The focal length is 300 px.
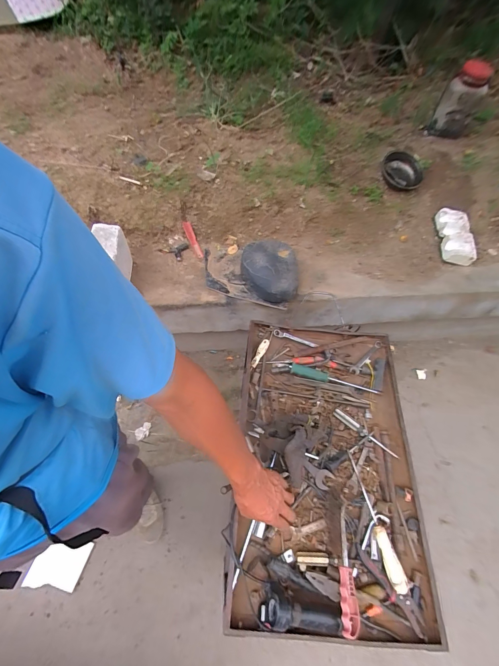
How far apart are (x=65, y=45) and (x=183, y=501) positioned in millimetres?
2741

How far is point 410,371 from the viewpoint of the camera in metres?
1.625

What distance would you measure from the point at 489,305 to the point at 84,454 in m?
1.707

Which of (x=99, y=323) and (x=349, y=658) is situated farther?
(x=349, y=658)

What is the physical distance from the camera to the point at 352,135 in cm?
182.4

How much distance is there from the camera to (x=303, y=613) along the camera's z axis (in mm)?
514

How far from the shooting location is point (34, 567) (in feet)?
3.496

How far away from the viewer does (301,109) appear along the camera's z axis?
183.3 cm

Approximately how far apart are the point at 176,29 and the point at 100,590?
113.50 inches

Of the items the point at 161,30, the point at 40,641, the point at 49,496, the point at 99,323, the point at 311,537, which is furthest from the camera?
the point at 161,30

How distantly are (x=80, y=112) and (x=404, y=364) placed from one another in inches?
89.72

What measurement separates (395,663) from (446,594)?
0.979 ft

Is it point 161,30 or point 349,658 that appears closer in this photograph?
point 349,658

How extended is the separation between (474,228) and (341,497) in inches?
62.05

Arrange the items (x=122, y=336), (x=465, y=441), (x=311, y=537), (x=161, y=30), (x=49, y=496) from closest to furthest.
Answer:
1. (x=122, y=336)
2. (x=49, y=496)
3. (x=311, y=537)
4. (x=465, y=441)
5. (x=161, y=30)

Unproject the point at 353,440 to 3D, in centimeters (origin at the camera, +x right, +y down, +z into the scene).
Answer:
(25.2, 25.9, 71.4)

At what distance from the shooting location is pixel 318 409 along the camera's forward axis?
2.452ft

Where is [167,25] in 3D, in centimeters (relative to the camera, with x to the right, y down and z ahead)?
(-52.4, -196.3, 189.3)

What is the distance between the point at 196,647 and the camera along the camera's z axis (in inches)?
38.56

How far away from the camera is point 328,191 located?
4.975ft

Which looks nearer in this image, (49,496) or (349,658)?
(49,496)

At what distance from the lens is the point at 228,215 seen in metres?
1.412

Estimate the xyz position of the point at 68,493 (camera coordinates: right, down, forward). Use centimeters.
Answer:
(-24.2, 21.4, 39.7)
